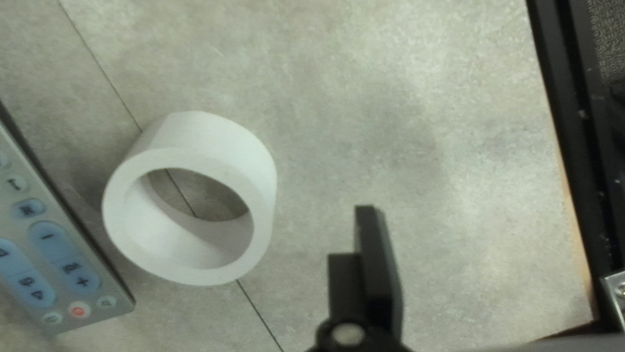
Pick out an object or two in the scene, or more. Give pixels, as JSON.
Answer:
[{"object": "white ring", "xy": [190, 201]}]

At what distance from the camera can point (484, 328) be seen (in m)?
0.301

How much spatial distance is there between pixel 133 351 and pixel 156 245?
101 mm

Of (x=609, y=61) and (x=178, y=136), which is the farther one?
(x=609, y=61)

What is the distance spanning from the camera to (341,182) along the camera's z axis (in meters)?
0.263

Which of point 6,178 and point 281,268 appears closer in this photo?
point 6,178

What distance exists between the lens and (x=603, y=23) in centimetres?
107.4

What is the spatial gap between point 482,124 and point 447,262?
73 millimetres

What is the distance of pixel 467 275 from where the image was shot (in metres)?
0.286

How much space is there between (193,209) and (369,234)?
0.152 meters

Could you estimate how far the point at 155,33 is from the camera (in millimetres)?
235

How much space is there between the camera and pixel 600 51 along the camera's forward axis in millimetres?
1094

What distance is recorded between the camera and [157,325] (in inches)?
11.80

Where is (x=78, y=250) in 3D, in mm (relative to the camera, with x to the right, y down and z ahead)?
(-103, 33, 253)

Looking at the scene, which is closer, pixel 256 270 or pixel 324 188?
pixel 324 188

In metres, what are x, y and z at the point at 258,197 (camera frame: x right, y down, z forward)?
(-0.021, 0.009, 0.222)

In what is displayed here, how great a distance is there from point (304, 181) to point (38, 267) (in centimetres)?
12.5

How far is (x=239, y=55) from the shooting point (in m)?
0.238
